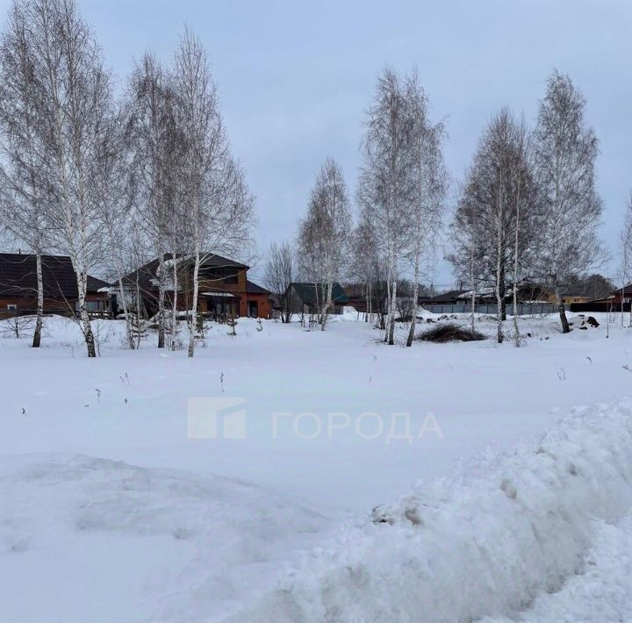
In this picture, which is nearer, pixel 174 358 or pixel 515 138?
pixel 174 358

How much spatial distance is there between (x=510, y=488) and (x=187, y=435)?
3.47 metres

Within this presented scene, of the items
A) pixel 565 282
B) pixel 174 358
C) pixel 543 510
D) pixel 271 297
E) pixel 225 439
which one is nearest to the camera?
pixel 543 510

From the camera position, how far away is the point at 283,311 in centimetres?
3634

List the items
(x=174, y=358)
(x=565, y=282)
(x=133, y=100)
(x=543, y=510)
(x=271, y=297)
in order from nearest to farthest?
(x=543, y=510)
(x=174, y=358)
(x=133, y=100)
(x=565, y=282)
(x=271, y=297)

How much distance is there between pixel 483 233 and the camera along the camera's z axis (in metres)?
19.7

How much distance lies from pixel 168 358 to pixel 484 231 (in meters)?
14.5

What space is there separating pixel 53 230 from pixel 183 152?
4.36 m

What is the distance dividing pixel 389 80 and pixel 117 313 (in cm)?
2525

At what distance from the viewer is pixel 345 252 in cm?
2770

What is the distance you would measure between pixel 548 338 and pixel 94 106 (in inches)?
733

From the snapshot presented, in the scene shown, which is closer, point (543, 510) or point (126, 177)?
point (543, 510)

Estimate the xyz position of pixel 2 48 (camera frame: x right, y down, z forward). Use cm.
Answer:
(-883, -740, 1234)

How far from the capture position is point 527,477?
125 inches

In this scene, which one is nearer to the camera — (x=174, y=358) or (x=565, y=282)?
(x=174, y=358)

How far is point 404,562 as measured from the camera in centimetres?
230

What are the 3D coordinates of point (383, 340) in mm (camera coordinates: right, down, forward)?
(3065, 1302, 20031)

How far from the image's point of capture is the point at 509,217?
17.2 metres

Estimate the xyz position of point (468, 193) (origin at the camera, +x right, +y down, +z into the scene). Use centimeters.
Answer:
(708, -549, 2041)

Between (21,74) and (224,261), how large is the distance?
21071 millimetres

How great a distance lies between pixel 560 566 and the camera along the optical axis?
2656 millimetres

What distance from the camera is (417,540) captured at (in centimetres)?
243

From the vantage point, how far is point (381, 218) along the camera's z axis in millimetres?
17797
